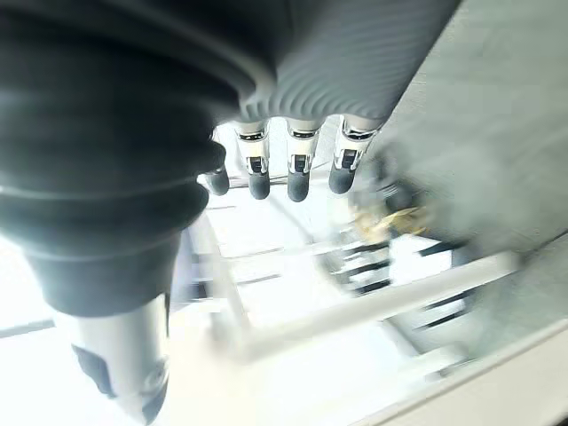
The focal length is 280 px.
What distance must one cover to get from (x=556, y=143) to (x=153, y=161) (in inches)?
31.54

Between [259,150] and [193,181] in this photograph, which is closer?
[193,181]

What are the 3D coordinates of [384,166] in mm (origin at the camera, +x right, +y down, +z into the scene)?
(420, -225, 1019)

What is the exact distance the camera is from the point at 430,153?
0.840 meters

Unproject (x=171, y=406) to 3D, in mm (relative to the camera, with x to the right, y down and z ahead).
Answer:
(-173, 315, 498)

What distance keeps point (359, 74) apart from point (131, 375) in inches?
4.00

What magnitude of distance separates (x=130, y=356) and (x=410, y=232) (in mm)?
1011

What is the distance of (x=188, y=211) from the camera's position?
0.066 meters

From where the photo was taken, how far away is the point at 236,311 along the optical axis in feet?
1.619

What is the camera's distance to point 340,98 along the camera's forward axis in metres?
0.083

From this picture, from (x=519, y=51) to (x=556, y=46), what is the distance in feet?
0.231

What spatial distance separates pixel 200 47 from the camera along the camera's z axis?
4.9cm

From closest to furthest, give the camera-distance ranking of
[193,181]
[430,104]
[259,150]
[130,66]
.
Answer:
[130,66] → [193,181] → [259,150] → [430,104]

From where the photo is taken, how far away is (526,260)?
64.5cm

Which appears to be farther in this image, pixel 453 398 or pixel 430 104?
pixel 430 104

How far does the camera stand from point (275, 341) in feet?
1.573

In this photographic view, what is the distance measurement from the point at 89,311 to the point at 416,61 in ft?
0.336

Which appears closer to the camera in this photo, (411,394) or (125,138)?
(125,138)

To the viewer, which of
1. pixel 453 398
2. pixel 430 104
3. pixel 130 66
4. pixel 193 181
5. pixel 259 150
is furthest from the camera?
pixel 430 104

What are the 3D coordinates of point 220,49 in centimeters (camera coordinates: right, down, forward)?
(-0.9, -3.3, 5.1)

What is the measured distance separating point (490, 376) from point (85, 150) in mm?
635

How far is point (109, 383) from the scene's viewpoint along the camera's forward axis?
74 millimetres

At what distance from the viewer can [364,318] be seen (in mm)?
545
